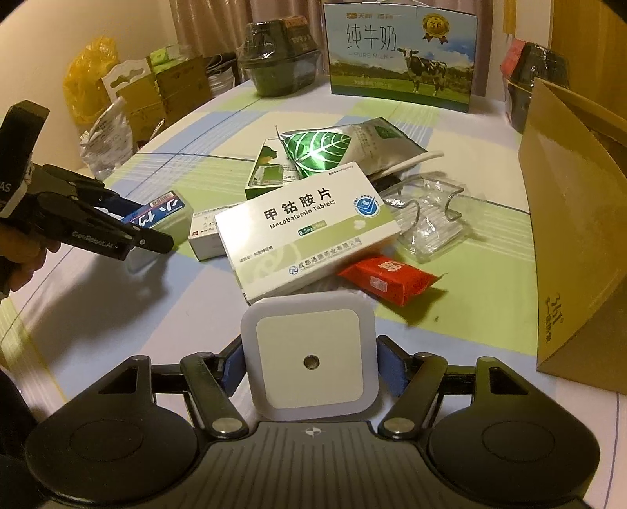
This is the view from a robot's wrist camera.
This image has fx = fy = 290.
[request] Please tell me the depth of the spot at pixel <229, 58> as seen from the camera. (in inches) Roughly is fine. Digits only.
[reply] 45
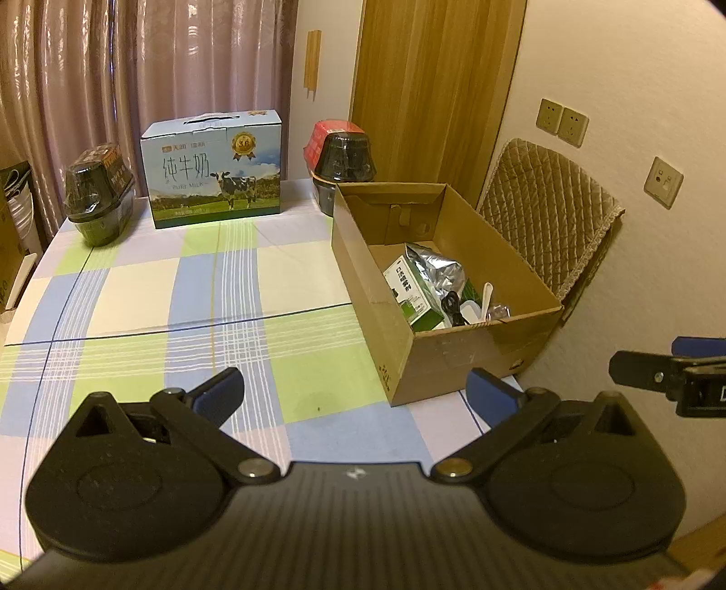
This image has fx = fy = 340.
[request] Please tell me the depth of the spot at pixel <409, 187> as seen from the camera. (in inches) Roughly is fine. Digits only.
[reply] 22
